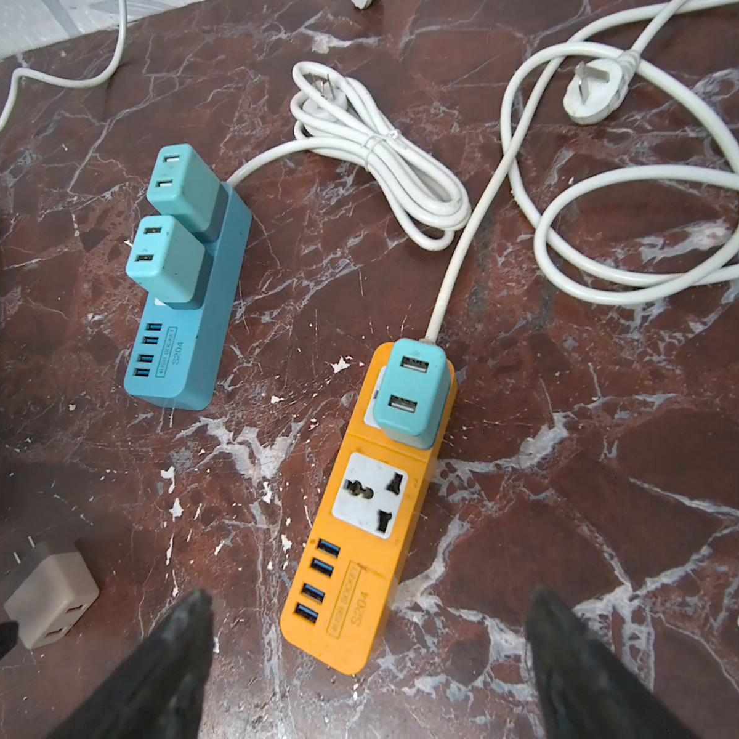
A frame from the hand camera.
<question>What tool-frame translation puts the tip on the teal cube plug at (169,265)?
1) right 12.1 centimeters / down 2.9 centimeters / forward 18.9 centimeters
2) right 12.1 centimeters / up 2.9 centimeters / forward 18.9 centimeters
3) left 12.1 centimeters / up 2.9 centimeters / forward 18.9 centimeters
4) left 12.1 centimeters / down 2.9 centimeters / forward 18.9 centimeters</question>
<answer>3) left 12.1 centimeters / up 2.9 centimeters / forward 18.9 centimeters</answer>
<question>By how much should the gripper move forward to bring its tips level with the orange power strip at (366,519)?
1) 10.3 centimeters
2) 5.4 centimeters</question>
<answer>1) 10.3 centimeters</answer>
